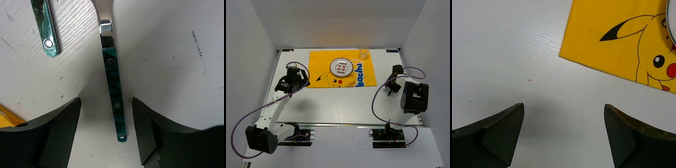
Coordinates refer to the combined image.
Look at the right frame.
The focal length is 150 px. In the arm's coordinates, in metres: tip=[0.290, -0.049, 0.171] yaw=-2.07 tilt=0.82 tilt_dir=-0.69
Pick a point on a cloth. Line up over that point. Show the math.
Cloth: pixel (616, 48)
Spot straight below the gripper: (551, 92)
Gap right in the picture: about 0.138 m
Gap up in the picture: about 0.094 m
Picture right, in the arm's axes = (cos(yaw), sin(yaw)) = (cos(-2.07), sin(-2.07)) = (-0.479, -0.878)
Picture up, in the arm's axes = (-sin(yaw), cos(yaw)) = (0.878, -0.479)
Move = gap right * picture right + gap up * picture up = 0.138 * (-0.479, -0.878) + 0.094 * (0.878, -0.479) = (0.016, -0.166) m
New position = tip + move = (0.290, -0.049) + (0.016, -0.166) = (0.306, -0.215) m
Distance to move = sqrt(0.016^2 + (-0.166)^2) = 0.167 m
Lined up before the move (within 0.02 m)? 0.167 >= 0.02, so no
